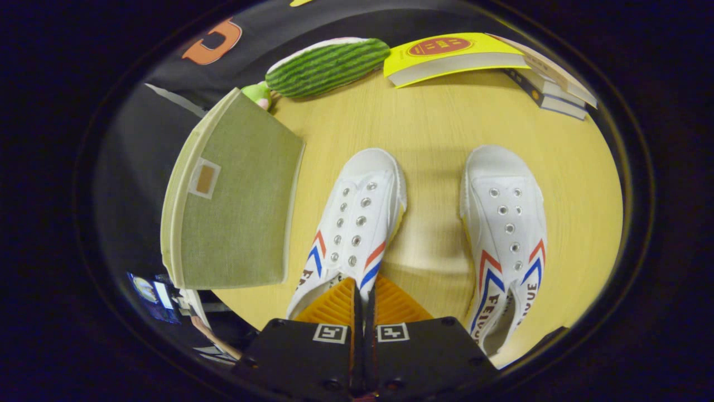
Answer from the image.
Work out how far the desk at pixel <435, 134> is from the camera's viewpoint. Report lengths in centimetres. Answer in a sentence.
The distance from the camera to the desk at pixel <435, 134> is 19 cm.
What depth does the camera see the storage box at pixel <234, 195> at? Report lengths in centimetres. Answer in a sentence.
In this image, the depth of the storage box at pixel <234, 195> is roughly 16 cm.
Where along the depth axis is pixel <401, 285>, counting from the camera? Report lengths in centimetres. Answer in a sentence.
The estimated depth of pixel <401, 285> from the camera is 16 cm.
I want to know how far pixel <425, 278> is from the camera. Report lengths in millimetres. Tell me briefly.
Measured from the camera, pixel <425, 278> is 155 mm away.
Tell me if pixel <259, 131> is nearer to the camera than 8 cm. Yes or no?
no
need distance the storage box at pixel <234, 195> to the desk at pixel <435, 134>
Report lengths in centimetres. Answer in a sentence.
In the real scene, the storage box at pixel <234, 195> and the desk at pixel <435, 134> are separated by 25 cm, point to point.
